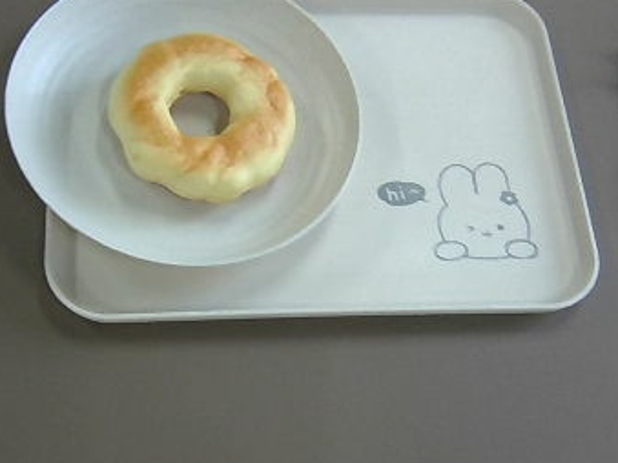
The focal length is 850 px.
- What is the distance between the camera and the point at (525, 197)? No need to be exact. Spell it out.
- Fifty-two centimetres
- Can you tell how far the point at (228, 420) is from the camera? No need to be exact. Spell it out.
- Forty-three centimetres
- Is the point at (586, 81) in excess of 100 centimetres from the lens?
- No
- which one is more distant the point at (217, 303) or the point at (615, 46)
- The point at (615, 46)
